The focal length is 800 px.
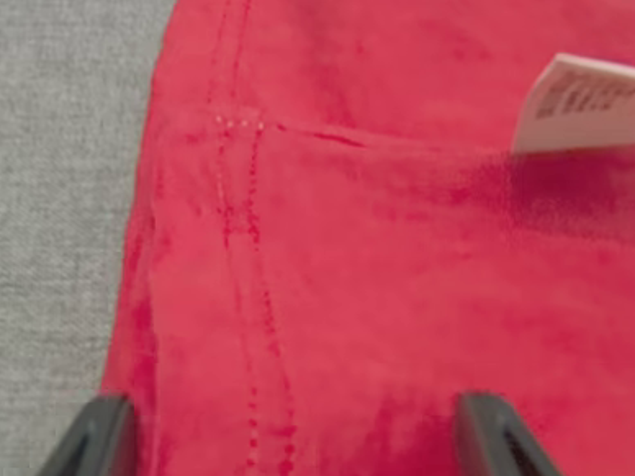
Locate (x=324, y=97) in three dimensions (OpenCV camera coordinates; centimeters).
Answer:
(0.1, -2.8, 16.7)

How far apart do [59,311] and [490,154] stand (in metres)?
0.08

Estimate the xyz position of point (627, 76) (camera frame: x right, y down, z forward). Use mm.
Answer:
(49, -25, 131)

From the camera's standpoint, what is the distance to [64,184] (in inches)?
5.76

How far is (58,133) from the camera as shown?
0.16 m

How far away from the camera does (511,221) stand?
13.8 cm

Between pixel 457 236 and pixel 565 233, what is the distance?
0.02 metres

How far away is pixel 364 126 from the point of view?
15.8 cm

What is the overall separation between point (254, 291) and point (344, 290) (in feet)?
0.05

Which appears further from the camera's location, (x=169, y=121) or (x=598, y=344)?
(x=169, y=121)

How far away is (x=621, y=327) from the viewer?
0.410 ft

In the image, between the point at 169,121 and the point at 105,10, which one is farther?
the point at 105,10

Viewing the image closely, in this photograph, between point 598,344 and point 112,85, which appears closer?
point 598,344

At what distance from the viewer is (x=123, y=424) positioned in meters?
0.09

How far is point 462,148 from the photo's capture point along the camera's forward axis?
0.14 meters

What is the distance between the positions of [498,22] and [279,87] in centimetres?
5.5

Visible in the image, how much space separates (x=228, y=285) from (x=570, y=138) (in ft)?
0.22

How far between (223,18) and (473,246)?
0.278 ft

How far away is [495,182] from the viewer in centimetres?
14.1

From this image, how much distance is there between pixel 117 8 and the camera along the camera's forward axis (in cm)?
19.3

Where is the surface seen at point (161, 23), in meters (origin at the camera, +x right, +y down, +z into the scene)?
(-0.035, -0.048, 0.190)

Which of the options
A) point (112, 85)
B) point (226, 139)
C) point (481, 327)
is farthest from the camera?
point (112, 85)

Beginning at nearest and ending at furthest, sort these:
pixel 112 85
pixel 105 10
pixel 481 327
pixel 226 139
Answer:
pixel 481 327 → pixel 226 139 → pixel 112 85 → pixel 105 10
